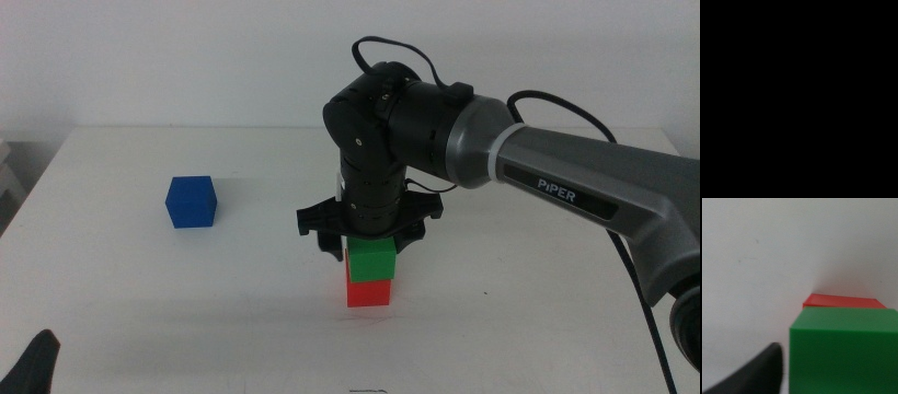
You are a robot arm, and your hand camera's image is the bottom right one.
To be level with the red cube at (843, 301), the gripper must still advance 5.9 cm.
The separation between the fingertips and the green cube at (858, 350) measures 3.3 cm.
